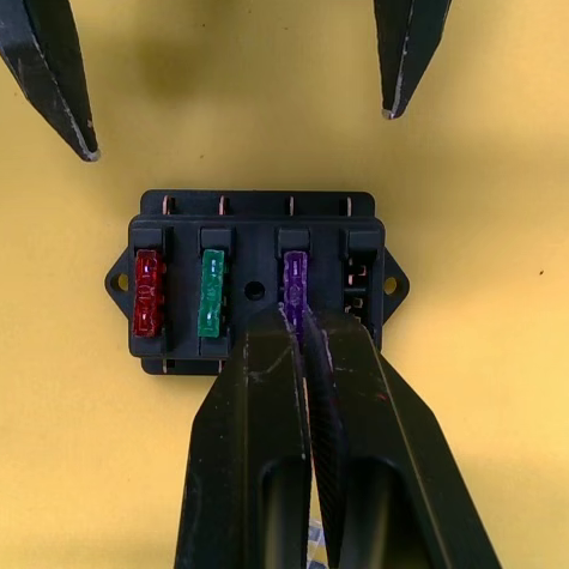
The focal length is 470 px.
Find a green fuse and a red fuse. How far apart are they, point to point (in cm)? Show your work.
Green fuse: at (213, 258), depth ≈ 12.1 cm
Red fuse: at (150, 266), depth ≈ 12.1 cm
Gap in the image plane ≈ 1.7 cm
Depth gap = 12.1 − 12.1 = 0.0 cm
Straight-line distance = √(gap in the image plane² + depth gap²) = √(1.7² + 0.0²) = 1.7 cm
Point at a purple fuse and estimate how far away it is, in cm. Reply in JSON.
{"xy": [296, 260], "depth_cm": 11.8}
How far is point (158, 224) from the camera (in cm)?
12.4
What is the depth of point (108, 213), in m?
0.14
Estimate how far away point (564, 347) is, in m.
0.14
